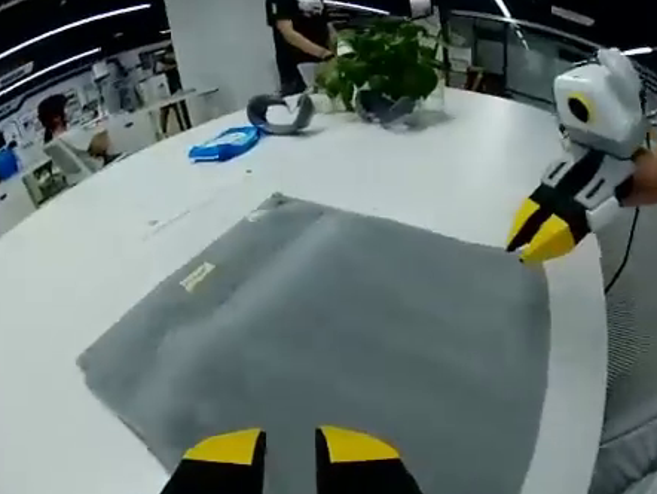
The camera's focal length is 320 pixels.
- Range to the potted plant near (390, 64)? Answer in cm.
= 74.5
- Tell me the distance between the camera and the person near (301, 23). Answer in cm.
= 136.6
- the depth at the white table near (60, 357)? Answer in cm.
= 22.4
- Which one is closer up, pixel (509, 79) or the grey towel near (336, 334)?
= grey towel near (336, 334)
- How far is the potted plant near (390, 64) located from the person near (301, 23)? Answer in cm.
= 98.0
